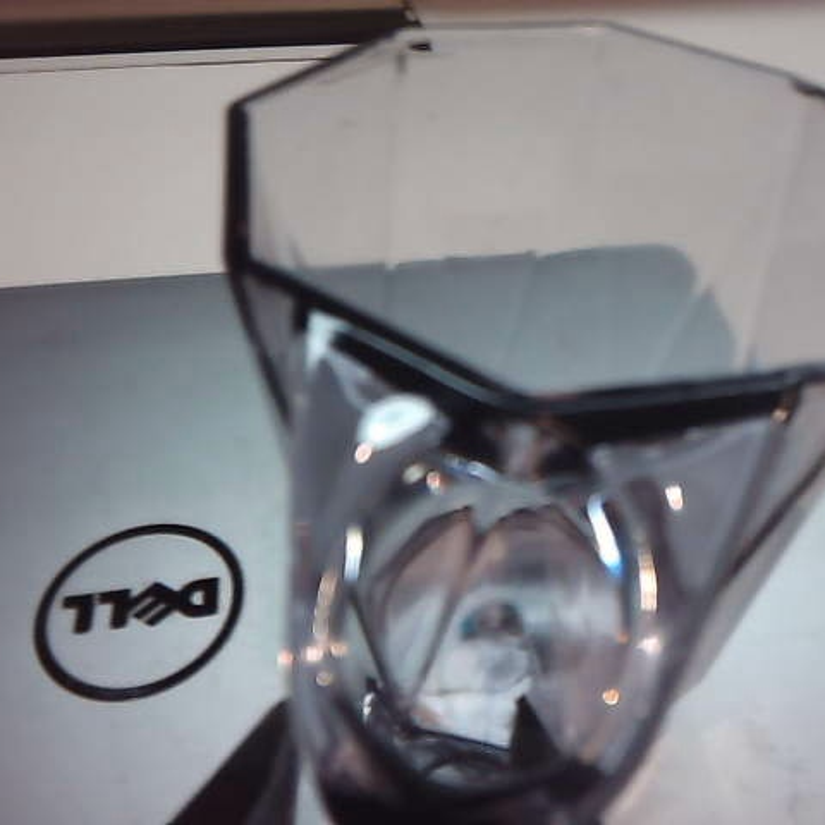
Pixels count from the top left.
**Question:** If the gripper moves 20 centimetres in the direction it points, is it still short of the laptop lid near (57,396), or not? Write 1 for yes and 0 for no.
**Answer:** 0

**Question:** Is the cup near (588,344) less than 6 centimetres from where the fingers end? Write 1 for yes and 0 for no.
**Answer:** 0

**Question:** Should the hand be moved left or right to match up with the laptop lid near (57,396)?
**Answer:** Left

